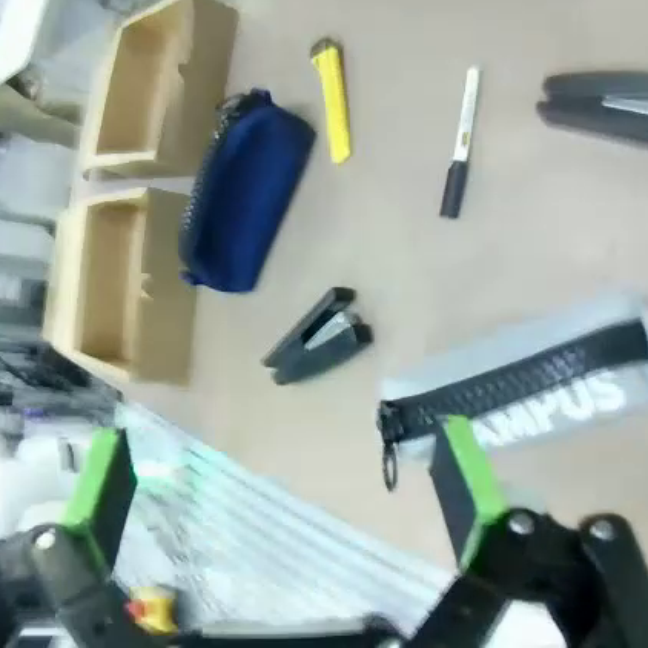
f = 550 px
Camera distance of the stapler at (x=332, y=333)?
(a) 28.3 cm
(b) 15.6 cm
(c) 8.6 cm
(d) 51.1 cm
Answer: (d) 51.1 cm
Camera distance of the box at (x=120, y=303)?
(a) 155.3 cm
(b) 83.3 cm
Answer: (b) 83.3 cm
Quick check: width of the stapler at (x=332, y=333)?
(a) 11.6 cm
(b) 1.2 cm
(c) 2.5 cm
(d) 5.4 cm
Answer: (d) 5.4 cm
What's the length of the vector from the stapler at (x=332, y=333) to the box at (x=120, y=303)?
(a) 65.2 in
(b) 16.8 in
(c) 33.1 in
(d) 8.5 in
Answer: (b) 16.8 in
